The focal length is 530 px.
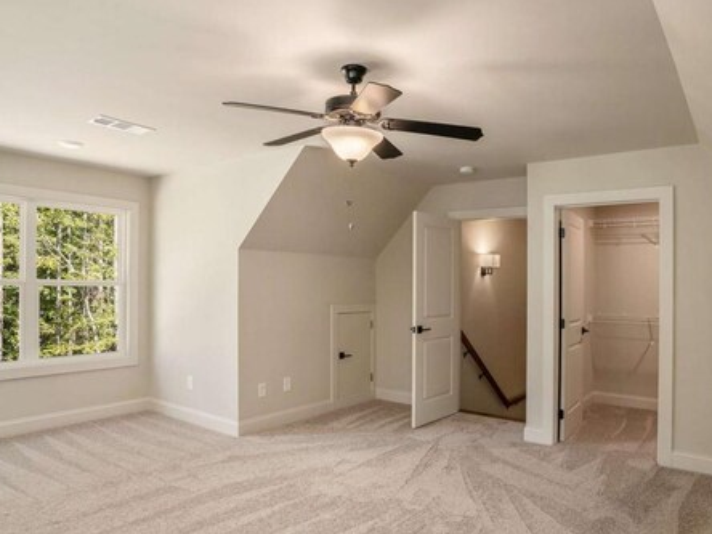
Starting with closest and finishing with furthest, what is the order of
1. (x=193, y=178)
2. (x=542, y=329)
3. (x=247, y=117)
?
(x=247, y=117) → (x=542, y=329) → (x=193, y=178)

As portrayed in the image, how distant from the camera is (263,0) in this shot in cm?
201

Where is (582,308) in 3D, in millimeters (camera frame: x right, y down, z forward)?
(2174, 401, 4965)

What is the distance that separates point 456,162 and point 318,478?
2739mm

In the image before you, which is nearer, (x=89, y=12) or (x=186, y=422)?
(x=89, y=12)

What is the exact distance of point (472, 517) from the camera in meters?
2.93

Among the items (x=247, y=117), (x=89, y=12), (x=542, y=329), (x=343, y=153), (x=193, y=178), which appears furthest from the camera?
(x=193, y=178)

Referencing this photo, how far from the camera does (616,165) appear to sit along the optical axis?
13.2 feet

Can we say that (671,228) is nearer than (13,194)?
Yes

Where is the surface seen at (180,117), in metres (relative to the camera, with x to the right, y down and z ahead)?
(-1.11, -0.95, 3.50)

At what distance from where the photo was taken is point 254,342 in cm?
478

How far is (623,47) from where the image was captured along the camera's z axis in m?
2.27

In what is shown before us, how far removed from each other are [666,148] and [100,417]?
5.41 meters

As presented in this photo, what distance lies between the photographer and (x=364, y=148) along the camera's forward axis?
2.65 m

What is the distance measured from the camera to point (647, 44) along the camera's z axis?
87.8 inches

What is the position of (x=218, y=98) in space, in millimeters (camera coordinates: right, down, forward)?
(-772, -952, 3110)

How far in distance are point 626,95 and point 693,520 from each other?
2393 millimetres

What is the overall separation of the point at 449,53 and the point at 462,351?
438 centimetres

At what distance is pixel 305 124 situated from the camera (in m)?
3.51

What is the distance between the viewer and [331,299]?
5517mm

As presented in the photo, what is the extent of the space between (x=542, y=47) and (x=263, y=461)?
3259 mm

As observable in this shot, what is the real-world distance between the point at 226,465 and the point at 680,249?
364 cm

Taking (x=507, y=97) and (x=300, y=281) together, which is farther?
(x=300, y=281)
